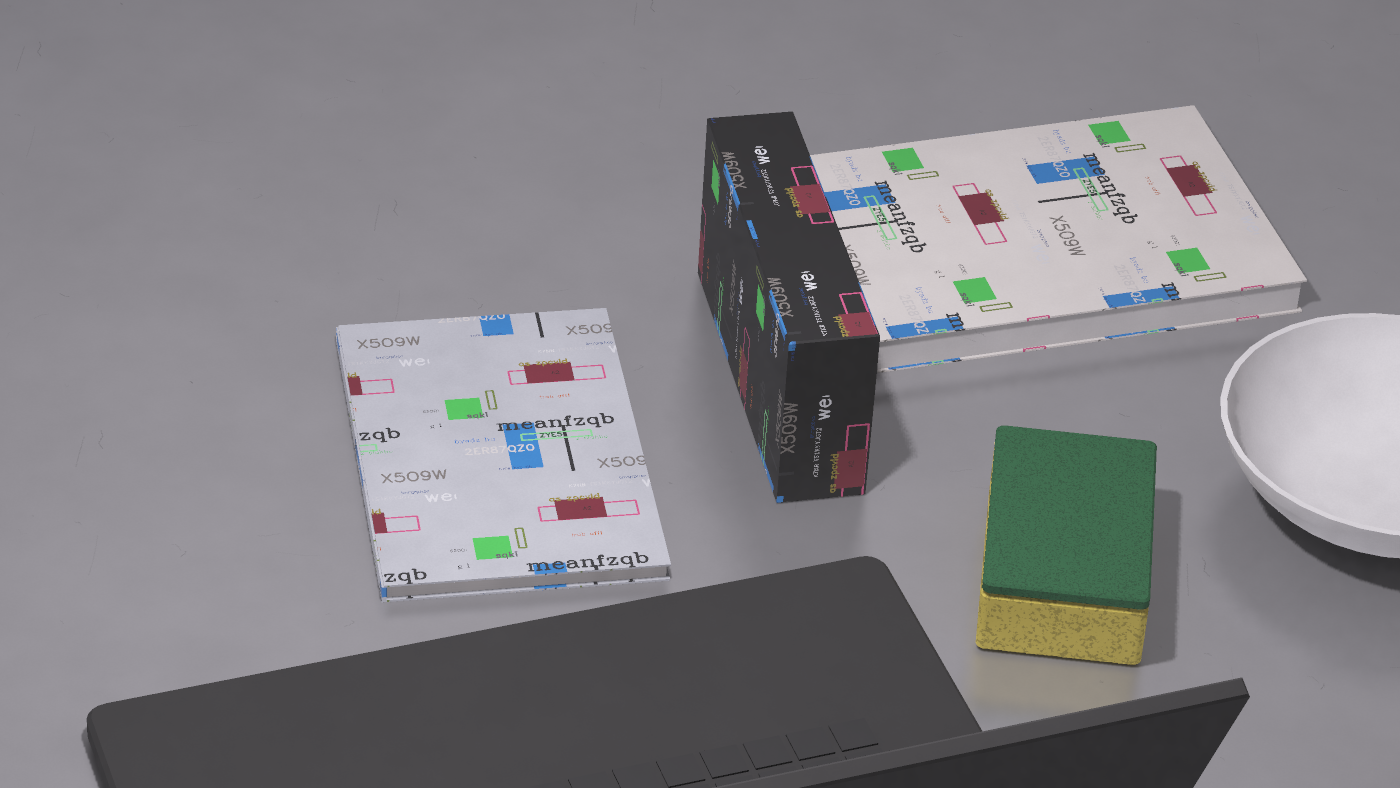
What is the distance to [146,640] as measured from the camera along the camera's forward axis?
6.221 feet

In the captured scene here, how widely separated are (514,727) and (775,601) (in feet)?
0.455

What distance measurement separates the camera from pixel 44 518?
195.5 centimetres

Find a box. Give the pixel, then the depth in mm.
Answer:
[787,307], 1951 mm

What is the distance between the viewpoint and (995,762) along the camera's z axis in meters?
1.571

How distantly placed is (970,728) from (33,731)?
0.389 meters

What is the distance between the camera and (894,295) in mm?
2081

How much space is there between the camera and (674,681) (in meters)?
1.875

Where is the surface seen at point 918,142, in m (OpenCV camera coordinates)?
(0.107, -0.123, 2.179)

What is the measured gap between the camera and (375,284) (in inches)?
82.65

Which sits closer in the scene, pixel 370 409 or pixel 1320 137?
pixel 370 409

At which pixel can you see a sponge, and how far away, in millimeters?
[1068, 545], 1916 millimeters

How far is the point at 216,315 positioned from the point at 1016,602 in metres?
0.420

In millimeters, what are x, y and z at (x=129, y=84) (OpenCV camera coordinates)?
(-283, -154, 2218)

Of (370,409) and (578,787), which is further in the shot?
(370,409)

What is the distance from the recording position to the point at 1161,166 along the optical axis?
2.173 meters

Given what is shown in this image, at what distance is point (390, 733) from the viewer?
1841mm

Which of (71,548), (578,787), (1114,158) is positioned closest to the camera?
(578,787)

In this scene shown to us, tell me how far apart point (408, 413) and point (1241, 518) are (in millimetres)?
377
